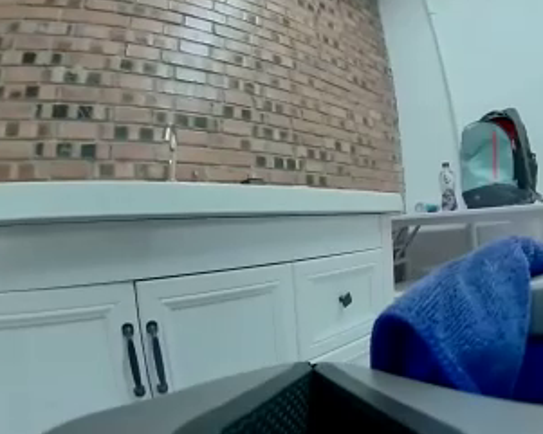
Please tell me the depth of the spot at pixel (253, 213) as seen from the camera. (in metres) 0.476 m.
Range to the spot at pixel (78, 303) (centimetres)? 35.6 cm.
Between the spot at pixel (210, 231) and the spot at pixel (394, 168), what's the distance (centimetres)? 142.1 cm.
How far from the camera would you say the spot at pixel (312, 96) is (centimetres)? 123.8 cm.
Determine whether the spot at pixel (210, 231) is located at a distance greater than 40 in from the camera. No.
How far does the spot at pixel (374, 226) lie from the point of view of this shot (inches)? 26.8 in.
